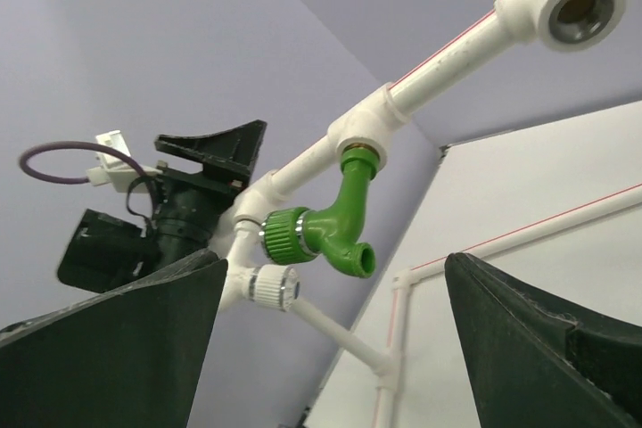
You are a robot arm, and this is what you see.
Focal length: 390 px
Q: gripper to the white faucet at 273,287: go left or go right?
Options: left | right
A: left
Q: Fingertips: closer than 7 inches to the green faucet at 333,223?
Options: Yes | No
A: Yes
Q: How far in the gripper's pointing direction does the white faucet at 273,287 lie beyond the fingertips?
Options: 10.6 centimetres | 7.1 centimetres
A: 7.1 centimetres
